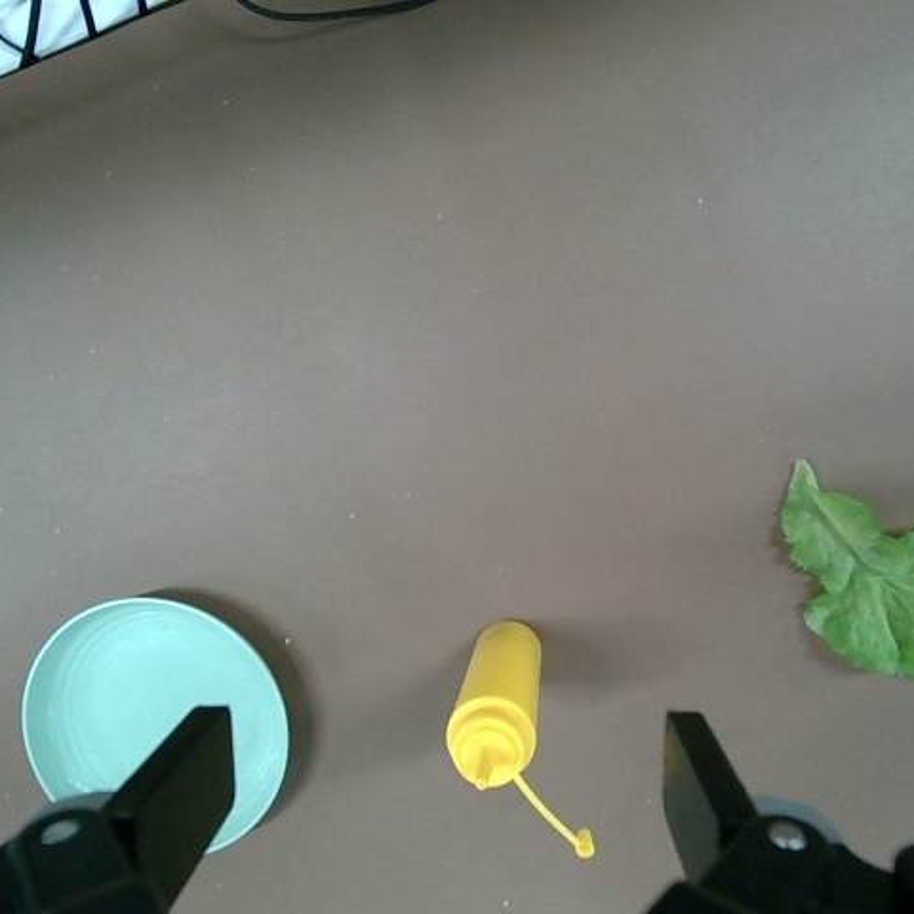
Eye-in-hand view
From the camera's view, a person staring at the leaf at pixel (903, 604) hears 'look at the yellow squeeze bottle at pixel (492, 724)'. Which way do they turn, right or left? left
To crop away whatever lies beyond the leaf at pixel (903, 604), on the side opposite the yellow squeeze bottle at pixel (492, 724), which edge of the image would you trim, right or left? right
